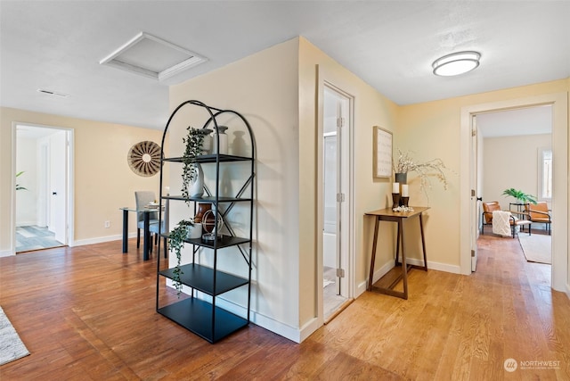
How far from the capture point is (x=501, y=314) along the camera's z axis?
2.45m

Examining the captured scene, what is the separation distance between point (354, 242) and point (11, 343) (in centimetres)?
282

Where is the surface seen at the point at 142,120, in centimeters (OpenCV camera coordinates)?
(-259, -127, 511)

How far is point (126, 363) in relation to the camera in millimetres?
1796

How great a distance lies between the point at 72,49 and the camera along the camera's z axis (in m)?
2.32

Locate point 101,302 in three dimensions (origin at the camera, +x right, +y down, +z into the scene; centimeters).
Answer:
(-175, 107, 268)

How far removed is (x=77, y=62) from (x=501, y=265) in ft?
18.2

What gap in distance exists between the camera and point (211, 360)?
71.9 inches

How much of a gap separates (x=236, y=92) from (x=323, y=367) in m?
2.21

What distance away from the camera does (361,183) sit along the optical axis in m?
2.96

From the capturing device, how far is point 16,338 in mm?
2051

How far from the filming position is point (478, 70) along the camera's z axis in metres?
2.69

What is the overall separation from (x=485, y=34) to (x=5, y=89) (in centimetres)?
500

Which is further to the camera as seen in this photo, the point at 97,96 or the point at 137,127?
the point at 137,127

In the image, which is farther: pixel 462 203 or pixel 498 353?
pixel 462 203

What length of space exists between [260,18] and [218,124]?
1.05 meters

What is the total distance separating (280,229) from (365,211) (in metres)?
1.29

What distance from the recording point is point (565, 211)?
290 centimetres

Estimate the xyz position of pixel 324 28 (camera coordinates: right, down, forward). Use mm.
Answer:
(280, -1137, 1974)

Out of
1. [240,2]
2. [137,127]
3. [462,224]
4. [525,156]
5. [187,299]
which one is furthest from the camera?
[525,156]

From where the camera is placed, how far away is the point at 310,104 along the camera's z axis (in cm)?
216

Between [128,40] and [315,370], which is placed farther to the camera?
[128,40]

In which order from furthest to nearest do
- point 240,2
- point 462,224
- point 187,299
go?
point 462,224, point 187,299, point 240,2
